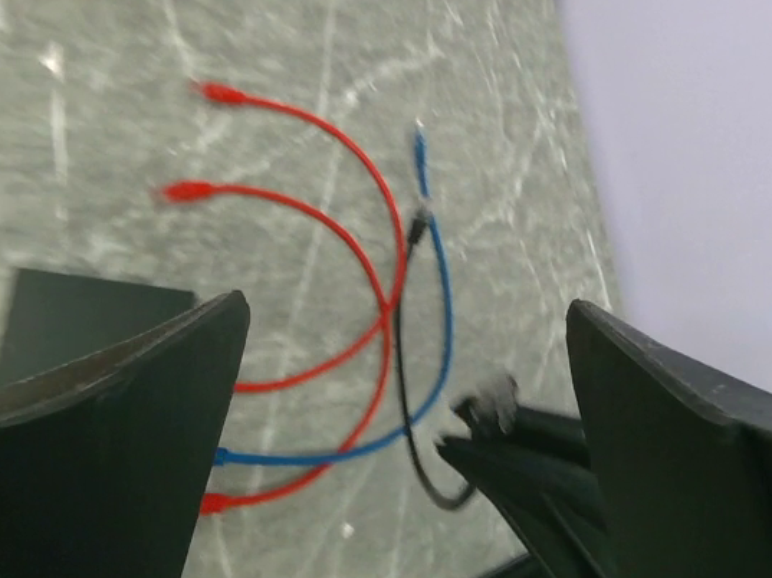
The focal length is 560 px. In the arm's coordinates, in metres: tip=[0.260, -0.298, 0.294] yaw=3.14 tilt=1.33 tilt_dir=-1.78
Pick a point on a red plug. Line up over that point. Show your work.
Red plug: at (186, 190)
Going straight down, the gripper lands at: (129, 392)
Error right in the image: about 0.009 m
Error up in the image: about 0.142 m
Image right, in the arm's axes = (cos(yaw), sin(yaw)) = (cos(3.14), sin(3.14)) = (-1.000, 0.002)
Image up, in the arm's axes = (-sin(yaw), cos(yaw)) = (-0.002, -1.000)
Move = error right * image right + error up * image up = 0.009 * (-1.000, 0.002) + 0.142 * (-0.002, -1.000) = (-0.009, -0.142) m
Goal = tip + move = (0.260, -0.298) + (-0.009, -0.142) = (0.251, -0.440) m
Length of the move = sqrt((-0.009)^2 + (-0.142)^2) = 0.142 m
Already lined up (within 0.02 m)? 0.142 >= 0.02, so no
